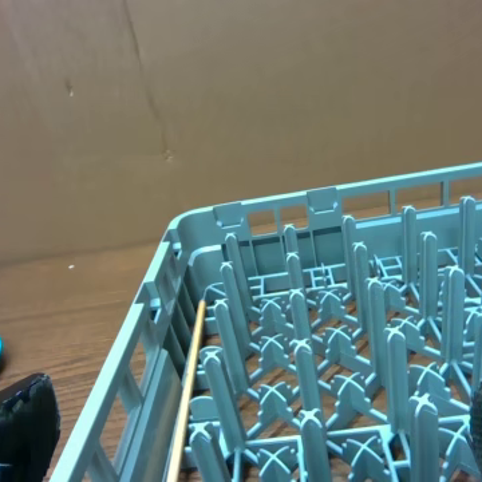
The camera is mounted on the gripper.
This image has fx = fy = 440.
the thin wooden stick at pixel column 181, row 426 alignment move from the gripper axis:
5.6 centimetres left, 16.7 centimetres down
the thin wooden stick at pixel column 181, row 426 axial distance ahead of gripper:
14.3 centimetres
